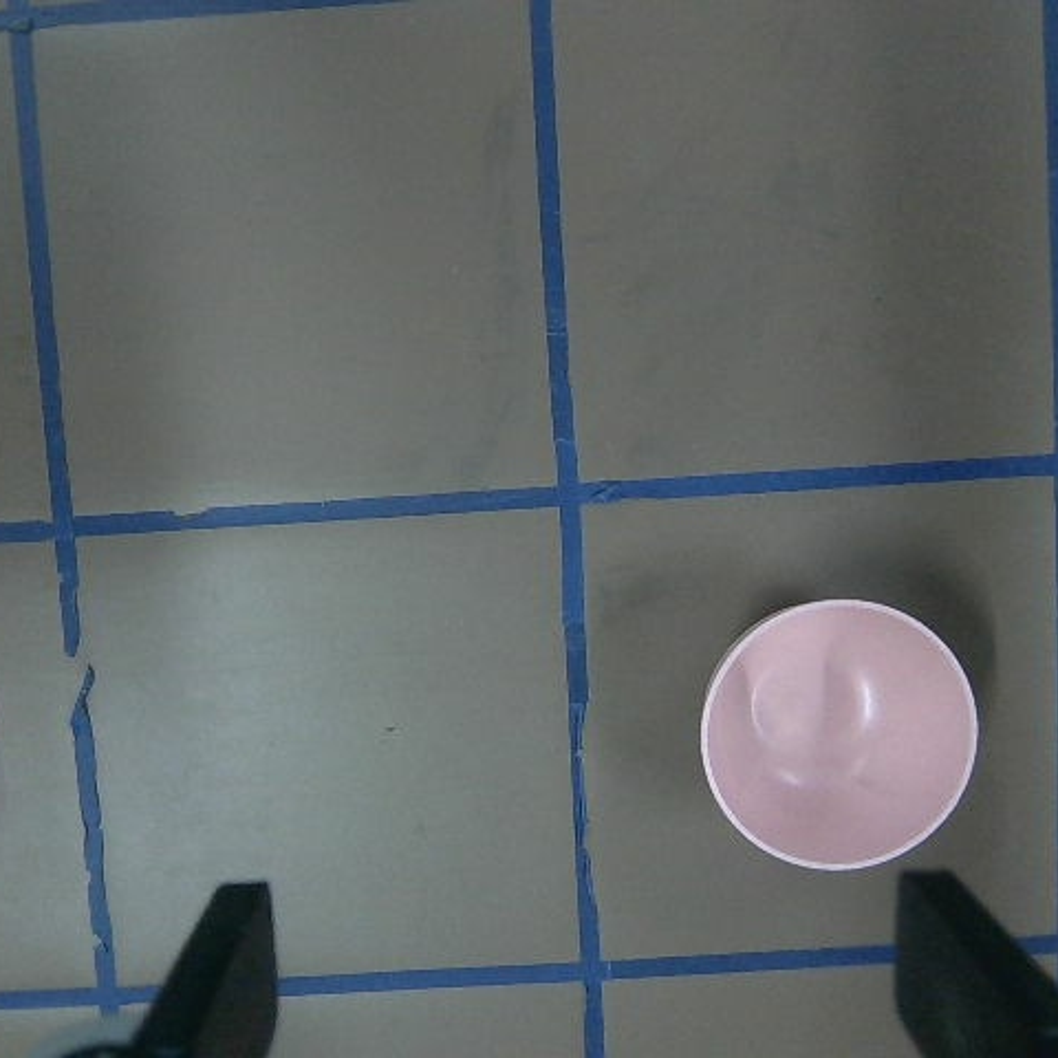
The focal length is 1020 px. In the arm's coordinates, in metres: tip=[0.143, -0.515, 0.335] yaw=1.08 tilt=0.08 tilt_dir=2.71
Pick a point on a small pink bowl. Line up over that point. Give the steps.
Small pink bowl: pixel (838, 732)
Spot straight below the gripper: (538, 634)
Gap right in the picture ≈ 0.145 m
Gap up in the picture ≈ -0.052 m
Picture right, in the arm's axes = (cos(yaw), sin(yaw)) = (cos(1.08), sin(1.08)) = (0.471, 0.882)
Picture up, in the arm's axes = (-sin(yaw), cos(yaw)) = (-0.882, 0.471)
Move = gap right × picture right + gap up × picture up = 0.145 × (0.471, 0.882) + (-0.052) × (-0.882, 0.471) = (0.114, 0.103) m
Goal = tip + move = (0.143, -0.515) + (0.114, 0.103) = (0.257, -0.412) m
Length of the move = √(0.114² + 0.103²) = 0.154 m
Lined up before moving (within 0.02 m)? 0.154 ≥ 0.02, so no
